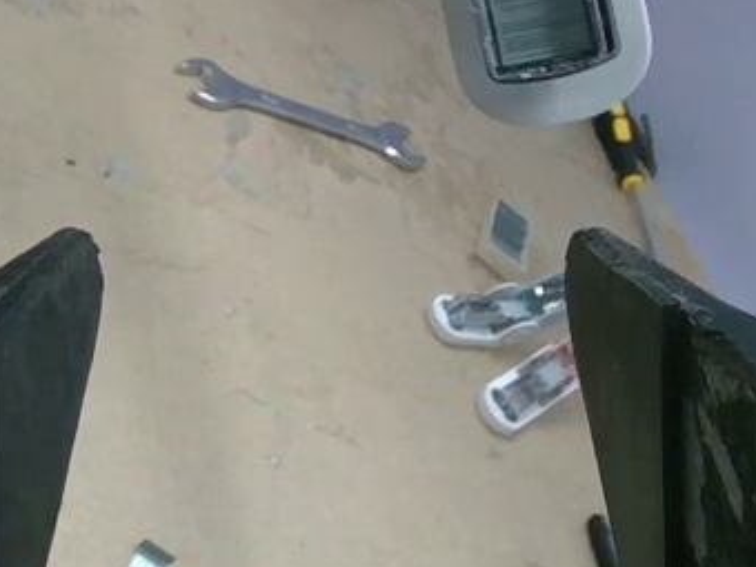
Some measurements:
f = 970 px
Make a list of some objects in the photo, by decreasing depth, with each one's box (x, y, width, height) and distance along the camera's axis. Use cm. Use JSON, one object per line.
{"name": "yellow black screwdriver", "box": [594, 102, 62, 156], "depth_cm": 79.8}
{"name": "metal wrench", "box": [176, 58, 249, 113], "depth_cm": 53.0}

